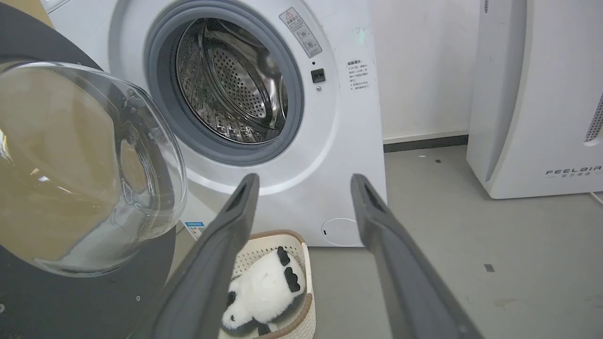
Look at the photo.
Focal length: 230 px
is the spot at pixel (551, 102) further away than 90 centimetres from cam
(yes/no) No.
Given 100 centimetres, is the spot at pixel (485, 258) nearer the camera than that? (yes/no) Yes.
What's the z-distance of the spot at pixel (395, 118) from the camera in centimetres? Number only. 91.5
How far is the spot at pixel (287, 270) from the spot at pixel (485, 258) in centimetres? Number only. 47.2
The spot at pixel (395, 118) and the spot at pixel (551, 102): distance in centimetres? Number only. 48.0
